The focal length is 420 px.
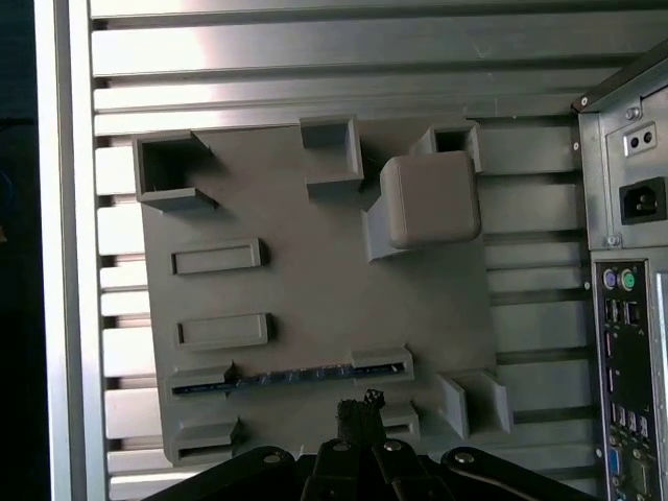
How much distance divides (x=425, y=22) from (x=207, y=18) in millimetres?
148

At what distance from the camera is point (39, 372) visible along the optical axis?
1.047 metres

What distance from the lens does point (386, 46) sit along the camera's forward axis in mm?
278

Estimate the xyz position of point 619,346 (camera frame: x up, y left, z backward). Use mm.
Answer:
(-53, -171, -243)

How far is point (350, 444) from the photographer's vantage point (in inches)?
4.57

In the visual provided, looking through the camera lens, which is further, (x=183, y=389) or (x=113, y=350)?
(x=113, y=350)

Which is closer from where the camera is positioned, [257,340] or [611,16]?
[257,340]

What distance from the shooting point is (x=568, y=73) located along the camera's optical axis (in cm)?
28.1

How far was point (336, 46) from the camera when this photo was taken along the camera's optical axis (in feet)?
0.908

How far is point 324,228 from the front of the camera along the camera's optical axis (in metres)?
0.266

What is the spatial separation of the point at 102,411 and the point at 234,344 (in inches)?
4.03

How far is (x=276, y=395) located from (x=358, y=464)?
16.9 centimetres

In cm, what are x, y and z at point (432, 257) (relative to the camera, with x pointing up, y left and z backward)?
(-0.1, -6.5, -26.8)

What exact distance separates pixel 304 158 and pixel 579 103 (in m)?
0.184

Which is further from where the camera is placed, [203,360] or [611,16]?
[611,16]

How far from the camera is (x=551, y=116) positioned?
0.281 m

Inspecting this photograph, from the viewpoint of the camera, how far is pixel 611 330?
0.250m

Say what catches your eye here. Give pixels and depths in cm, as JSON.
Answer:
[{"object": "long dark-blue ram stick", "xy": [293, 376], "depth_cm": 24.7}, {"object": "grey plastic fixture", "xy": [312, 281], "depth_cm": 26.5}]
